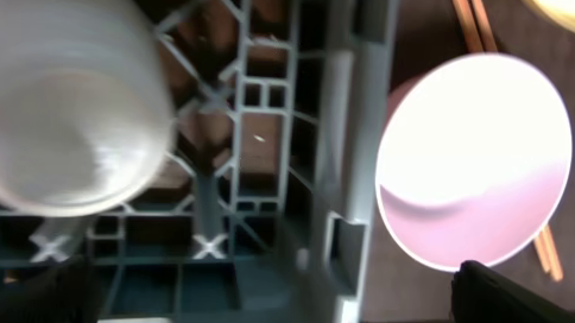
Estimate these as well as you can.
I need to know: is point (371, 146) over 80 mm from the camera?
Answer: Yes
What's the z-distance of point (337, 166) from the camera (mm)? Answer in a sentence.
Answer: The distance from the camera to point (337, 166) comes out to 163 mm.
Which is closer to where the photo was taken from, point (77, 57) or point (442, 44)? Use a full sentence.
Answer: In this photo, of point (77, 57) and point (442, 44), the one closer to the camera is point (77, 57).
